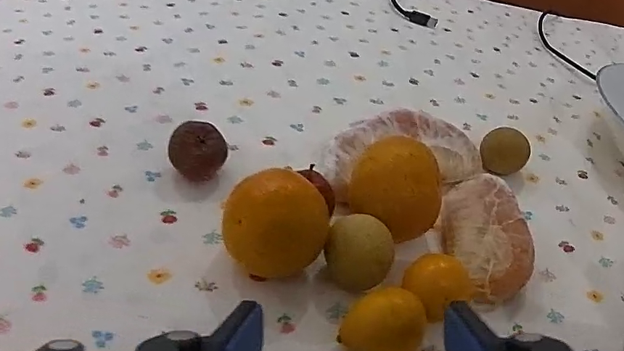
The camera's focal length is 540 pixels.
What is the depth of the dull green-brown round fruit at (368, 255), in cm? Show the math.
True span ≈ 2.5 cm
Edges: (325, 250), (394, 259)
Span in the image = √((394 − 325)² + (259 − 250)²) = 70 px
Distance from the camera = focal length × true span ÷ span in the image = 540 × 2.5 ÷ 70 = 19.3 cm
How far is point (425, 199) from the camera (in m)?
0.214
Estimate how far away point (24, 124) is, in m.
0.231
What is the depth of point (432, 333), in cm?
18.6
